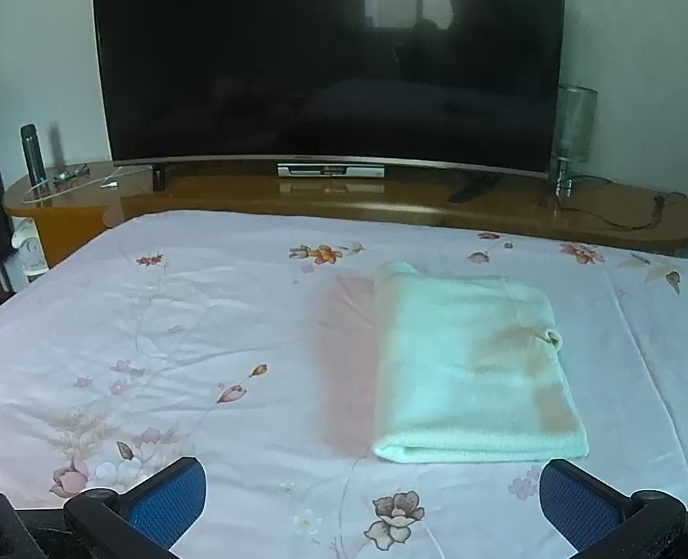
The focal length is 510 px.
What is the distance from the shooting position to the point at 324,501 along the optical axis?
1.176 feet

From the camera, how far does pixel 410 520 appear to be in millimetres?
341

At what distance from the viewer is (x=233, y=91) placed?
4.065ft

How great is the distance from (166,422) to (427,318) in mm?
272

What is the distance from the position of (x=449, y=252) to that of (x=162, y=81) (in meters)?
0.97

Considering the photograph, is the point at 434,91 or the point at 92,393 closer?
the point at 92,393

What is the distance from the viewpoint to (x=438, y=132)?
1177mm

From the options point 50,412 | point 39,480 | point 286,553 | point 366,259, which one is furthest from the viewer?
point 366,259

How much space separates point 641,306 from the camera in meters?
0.60

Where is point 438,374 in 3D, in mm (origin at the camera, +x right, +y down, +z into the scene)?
(85, 85, 448)

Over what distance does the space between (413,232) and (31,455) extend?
61.4 centimetres

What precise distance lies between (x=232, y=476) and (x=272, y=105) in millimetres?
1054

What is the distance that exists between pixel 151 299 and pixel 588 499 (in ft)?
1.97

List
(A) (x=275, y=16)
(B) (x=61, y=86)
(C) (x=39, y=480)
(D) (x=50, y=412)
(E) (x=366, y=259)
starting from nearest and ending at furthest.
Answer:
(C) (x=39, y=480)
(D) (x=50, y=412)
(E) (x=366, y=259)
(A) (x=275, y=16)
(B) (x=61, y=86)

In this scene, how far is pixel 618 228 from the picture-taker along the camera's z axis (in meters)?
1.04

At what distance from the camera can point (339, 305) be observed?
0.61 meters

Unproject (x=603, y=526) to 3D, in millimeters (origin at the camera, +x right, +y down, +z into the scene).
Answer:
(59, 56, 96)

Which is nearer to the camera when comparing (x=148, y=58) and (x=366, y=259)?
(x=366, y=259)

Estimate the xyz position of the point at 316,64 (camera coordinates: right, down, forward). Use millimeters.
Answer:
(-71, -525, 1164)

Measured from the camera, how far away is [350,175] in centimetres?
130.1

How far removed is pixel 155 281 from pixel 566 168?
1133 millimetres

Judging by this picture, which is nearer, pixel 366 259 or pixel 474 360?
pixel 474 360

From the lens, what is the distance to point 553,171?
1.30 meters
